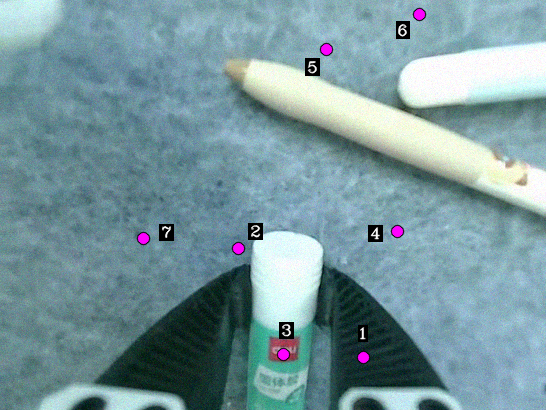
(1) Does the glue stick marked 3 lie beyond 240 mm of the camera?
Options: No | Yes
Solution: No
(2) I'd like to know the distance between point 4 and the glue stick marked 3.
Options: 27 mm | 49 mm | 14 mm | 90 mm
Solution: 49 mm
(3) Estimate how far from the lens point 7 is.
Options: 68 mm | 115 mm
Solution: 115 mm
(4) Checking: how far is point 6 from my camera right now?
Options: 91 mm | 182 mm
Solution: 91 mm
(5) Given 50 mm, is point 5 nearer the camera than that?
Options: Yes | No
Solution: No
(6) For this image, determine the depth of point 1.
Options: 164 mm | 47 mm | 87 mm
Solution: 87 mm
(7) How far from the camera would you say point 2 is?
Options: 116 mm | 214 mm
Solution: 116 mm
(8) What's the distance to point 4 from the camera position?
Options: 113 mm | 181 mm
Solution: 113 mm
